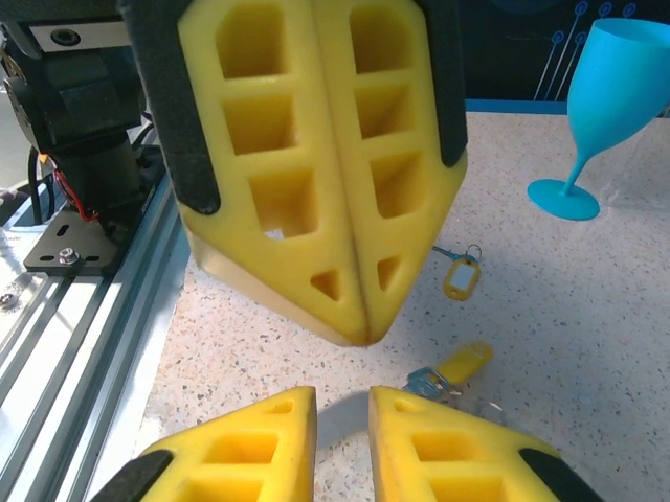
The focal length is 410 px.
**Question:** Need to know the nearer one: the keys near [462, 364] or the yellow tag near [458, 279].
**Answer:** the keys

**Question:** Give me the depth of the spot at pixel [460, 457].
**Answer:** about 7.2 cm

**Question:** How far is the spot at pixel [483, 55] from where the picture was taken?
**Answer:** about 62.5 cm

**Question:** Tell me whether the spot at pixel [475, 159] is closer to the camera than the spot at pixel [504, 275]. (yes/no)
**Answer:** no

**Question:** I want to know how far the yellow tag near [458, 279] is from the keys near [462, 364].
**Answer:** about 8.3 cm

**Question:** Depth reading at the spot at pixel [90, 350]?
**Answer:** about 27.5 cm

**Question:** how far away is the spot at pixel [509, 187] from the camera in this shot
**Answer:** about 45.5 cm

